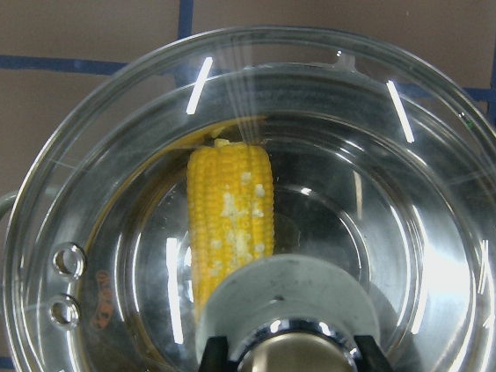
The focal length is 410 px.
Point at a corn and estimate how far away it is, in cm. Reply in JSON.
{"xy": [229, 175], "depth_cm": 22.2}
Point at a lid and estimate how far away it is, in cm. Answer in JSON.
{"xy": [399, 189], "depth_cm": 24.8}
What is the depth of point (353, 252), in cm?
28.5
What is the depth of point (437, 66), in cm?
30.7
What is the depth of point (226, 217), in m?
0.223
